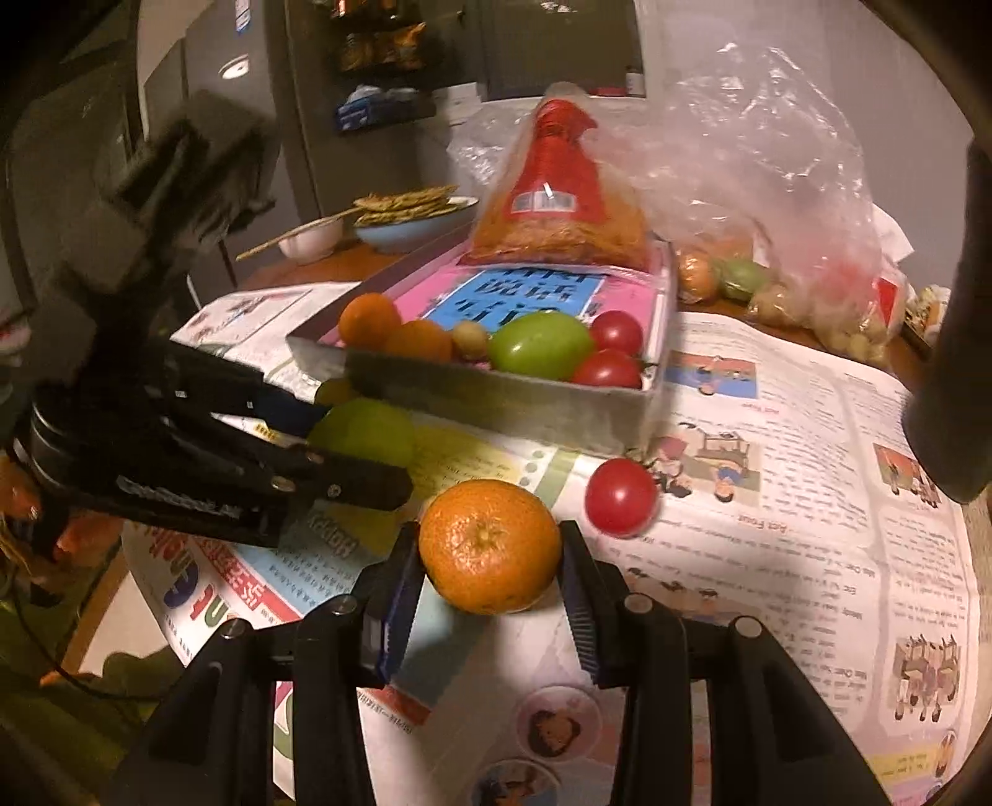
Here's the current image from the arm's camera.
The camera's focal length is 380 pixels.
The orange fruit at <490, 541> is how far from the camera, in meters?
0.094 meters.

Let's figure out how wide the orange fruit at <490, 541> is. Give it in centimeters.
4.0 centimeters.

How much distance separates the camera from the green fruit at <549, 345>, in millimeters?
161 millimeters.

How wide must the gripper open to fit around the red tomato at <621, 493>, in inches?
1.1 inches.

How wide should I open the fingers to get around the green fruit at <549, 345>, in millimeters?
46 millimeters.

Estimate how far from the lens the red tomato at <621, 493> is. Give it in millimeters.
131 millimeters.

